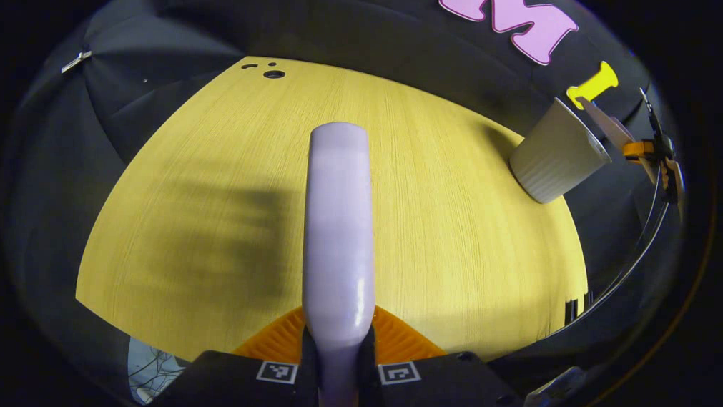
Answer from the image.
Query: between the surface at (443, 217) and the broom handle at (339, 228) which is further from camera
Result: surface at (443, 217)
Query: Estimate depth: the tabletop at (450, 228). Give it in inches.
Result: 12.7
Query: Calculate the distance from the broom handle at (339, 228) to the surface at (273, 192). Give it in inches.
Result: 7.4
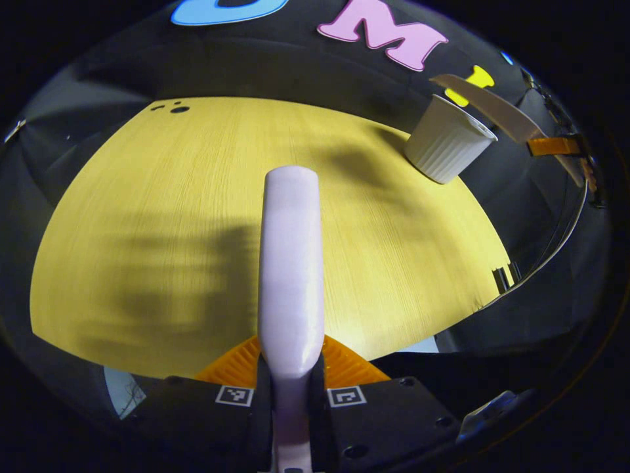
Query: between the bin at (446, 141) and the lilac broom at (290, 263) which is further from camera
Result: bin
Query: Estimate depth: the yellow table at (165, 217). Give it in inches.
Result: 8.5
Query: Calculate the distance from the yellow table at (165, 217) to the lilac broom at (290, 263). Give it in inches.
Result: 8.2
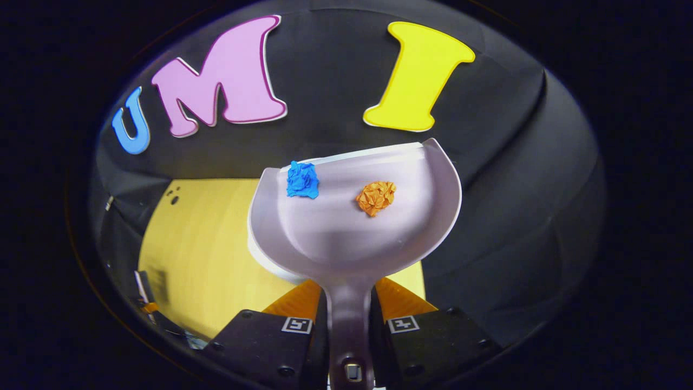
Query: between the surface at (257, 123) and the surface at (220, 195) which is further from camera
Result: surface at (220, 195)
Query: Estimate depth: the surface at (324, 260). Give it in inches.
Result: 6.0
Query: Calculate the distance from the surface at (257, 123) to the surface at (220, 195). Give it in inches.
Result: 16.3
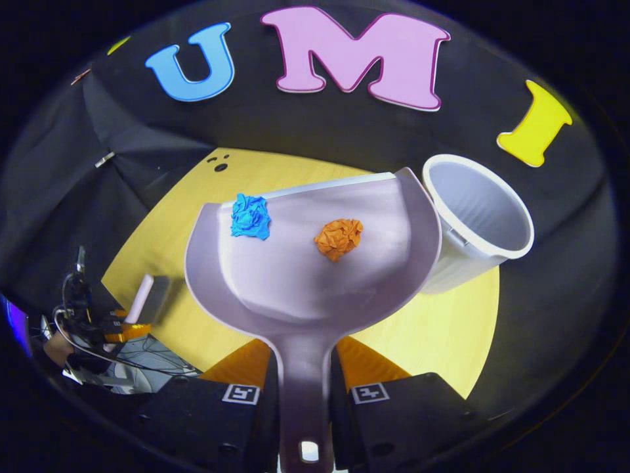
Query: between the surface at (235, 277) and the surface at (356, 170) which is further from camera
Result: surface at (356, 170)
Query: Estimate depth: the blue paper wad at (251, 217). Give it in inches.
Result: 7.3
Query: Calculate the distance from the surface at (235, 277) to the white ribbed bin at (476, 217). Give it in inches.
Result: 18.5
